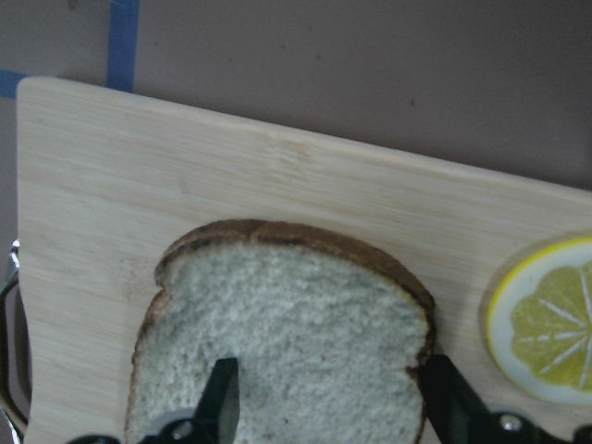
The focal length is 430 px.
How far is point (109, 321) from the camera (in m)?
0.16
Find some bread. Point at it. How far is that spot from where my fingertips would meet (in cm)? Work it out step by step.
Where the fingertips would meet: at (330, 380), depth ≈ 16.0 cm
Bread: at (326, 321), depth ≈ 13.0 cm
Forward = object depth − fingertip depth = 13.0 − 16.0 = -3.0 cm
Right of the fingertips ≈ -0.3 cm
Down from the fingertips ≈ -2.9 cm
Total distance = √(forward² + right² + down²) = √((-3.0)² + (-0.3)² + (-2.9)²) = 4.2 cm
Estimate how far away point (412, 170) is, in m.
0.13
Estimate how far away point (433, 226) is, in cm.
13.3
